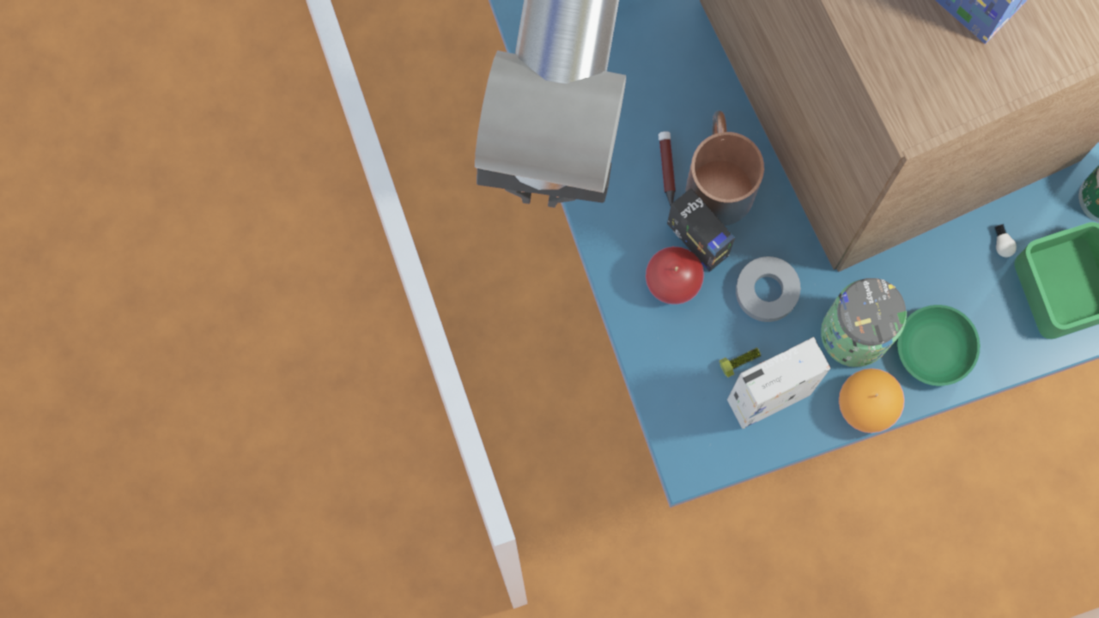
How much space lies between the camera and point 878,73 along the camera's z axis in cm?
199.6

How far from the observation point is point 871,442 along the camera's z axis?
3.084m

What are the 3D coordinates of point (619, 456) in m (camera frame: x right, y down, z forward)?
(0.097, 0.204, 3.080)

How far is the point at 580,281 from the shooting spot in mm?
3127

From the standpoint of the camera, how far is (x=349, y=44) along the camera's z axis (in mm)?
3194

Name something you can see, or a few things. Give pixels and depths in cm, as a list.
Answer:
- mug [726, 172]: 247.4 cm
- box [778, 383]: 225.2 cm

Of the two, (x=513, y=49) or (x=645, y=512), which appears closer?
(x=513, y=49)

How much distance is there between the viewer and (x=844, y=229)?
2.321m

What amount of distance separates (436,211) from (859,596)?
794 millimetres

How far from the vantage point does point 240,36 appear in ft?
10.486

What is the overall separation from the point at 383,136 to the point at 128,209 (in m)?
0.374

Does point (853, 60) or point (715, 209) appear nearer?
point (853, 60)

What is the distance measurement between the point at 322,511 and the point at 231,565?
14.4 cm

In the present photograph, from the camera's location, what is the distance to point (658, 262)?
7.893 feet

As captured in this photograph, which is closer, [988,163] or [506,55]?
[506,55]

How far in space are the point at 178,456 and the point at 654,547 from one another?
670mm

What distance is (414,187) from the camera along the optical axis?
10.346ft

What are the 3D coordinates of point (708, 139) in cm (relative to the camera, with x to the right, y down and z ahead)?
(16.9, -18.0, 237.0)
